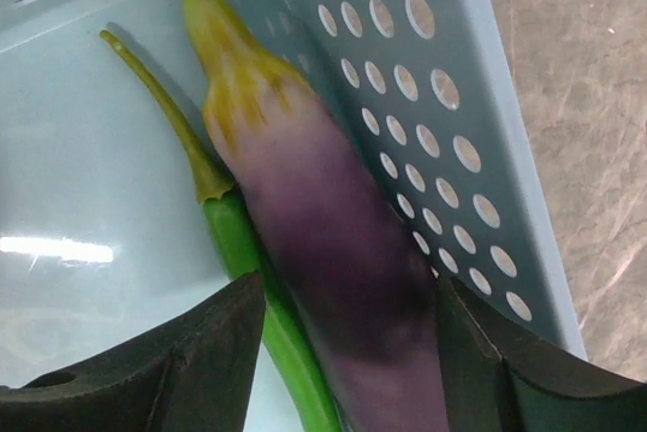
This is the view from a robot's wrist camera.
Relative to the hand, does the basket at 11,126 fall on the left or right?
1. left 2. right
1. left
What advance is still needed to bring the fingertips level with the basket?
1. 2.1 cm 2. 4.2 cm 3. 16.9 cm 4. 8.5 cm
1. 2.1 cm
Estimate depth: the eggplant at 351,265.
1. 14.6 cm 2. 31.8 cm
1. 14.6 cm
